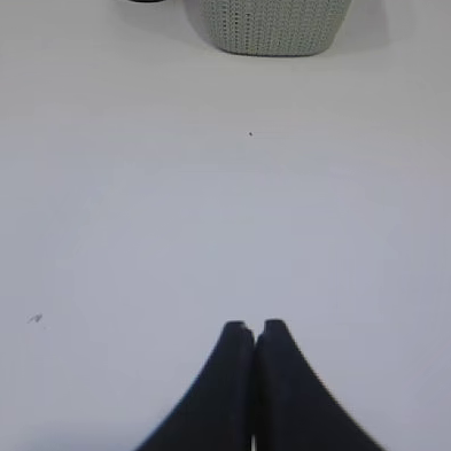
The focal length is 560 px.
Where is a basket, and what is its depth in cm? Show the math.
Location: (273, 13)
Edge pixels: (200, 11), (347, 11)
Apparent span = 347 - 200 = 147 px
Physical span ≈ 13.5 cm
Distance = focal length × physical span / apparent span = 560 × 13.5 / 147 = 51.4 cm
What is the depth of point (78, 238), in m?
0.40
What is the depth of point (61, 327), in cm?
35.5
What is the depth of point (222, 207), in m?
0.42
